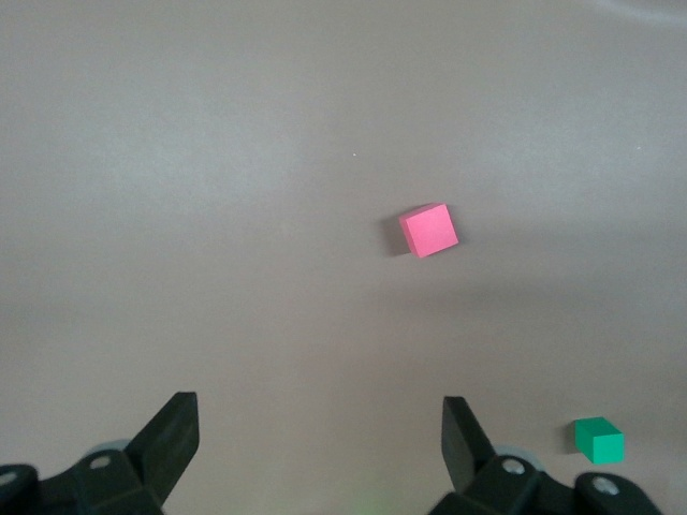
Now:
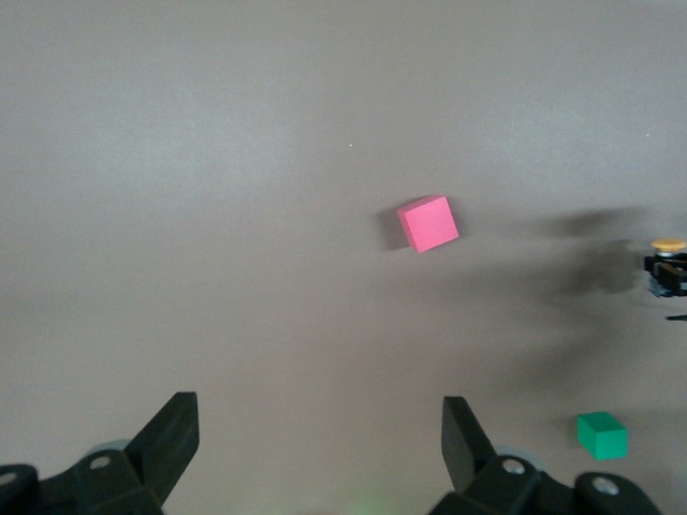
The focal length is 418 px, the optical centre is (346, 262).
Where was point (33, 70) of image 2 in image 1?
[53, 81]
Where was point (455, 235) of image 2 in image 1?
[455, 241]
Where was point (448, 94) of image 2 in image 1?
[447, 107]
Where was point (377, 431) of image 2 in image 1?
[378, 435]
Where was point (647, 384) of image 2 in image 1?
[643, 390]
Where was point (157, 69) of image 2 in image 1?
[170, 80]
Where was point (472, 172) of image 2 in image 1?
[471, 181]
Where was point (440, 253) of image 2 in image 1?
[440, 260]
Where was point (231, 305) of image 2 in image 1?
[236, 308]
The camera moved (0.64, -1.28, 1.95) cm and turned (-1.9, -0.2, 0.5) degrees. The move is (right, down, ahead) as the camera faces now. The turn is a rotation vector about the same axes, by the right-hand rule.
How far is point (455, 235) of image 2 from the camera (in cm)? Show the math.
Match in image 1: (455, 241)
Lens distortion: small
With the camera's turn undone = (455, 241) rotated by (1.9, 0.2, -0.5) degrees = (457, 226)
Shift in y = 226 − 235 = -9 px, too small to triangulate
Depth by eye ≈ 56.2 cm
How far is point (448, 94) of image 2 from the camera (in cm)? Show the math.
Match in image 1: (447, 107)
Lens distortion: small
With the camera's turn undone = (447, 107) rotated by (1.9, 0.2, -0.5) degrees = (448, 90)
Shift in y = 90 − 94 = -4 px, too small to triangulate
Depth by eye ≈ 58.2 cm
